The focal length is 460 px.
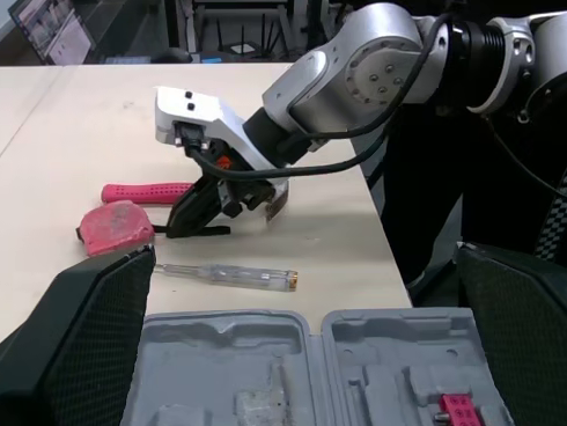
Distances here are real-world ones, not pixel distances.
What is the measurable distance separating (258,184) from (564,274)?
0.285 m

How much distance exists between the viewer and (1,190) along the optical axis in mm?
449

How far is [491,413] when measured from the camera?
0.853 ft

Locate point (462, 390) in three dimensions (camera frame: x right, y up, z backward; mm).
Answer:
(108, -107, -272)

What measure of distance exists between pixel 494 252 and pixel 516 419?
31mm

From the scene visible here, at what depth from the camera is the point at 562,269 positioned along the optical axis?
77 mm

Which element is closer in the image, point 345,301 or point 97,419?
point 97,419

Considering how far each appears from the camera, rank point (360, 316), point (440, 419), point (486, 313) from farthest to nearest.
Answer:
point (360, 316)
point (440, 419)
point (486, 313)

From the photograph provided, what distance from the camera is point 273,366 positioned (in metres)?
0.292

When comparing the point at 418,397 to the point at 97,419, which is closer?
the point at 97,419

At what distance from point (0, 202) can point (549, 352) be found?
0.487 meters

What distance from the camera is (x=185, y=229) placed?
1.259 feet

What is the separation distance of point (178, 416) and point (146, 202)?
22.7cm

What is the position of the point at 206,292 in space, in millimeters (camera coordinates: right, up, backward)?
(-59, -61, -347)

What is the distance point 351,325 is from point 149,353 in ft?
0.450

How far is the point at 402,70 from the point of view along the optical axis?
282 millimetres

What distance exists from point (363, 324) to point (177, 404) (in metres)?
0.130

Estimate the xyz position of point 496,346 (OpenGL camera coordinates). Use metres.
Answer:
(0.040, -0.025, -0.086)

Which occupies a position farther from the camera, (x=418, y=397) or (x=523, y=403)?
(x=418, y=397)

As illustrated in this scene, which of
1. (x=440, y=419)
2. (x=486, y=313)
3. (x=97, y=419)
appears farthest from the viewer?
(x=440, y=419)

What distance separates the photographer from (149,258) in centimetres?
10.1

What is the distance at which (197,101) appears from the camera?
0.313m

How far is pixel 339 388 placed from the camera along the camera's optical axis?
0.904 feet
